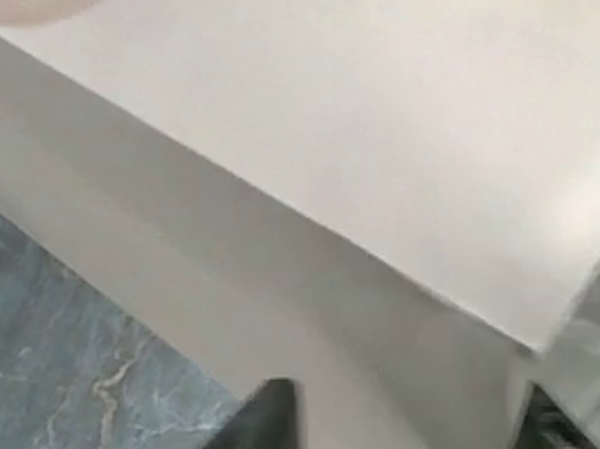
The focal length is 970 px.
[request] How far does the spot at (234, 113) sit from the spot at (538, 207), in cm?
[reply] approximately 3.9cm
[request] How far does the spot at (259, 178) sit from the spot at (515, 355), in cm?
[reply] approximately 3.6cm
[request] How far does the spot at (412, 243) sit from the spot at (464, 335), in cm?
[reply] approximately 1.1cm
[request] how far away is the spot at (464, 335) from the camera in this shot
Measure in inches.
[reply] approximately 4.0in
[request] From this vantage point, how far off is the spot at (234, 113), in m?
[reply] approximately 0.119m
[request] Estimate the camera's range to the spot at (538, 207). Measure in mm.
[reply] approximately 100mm
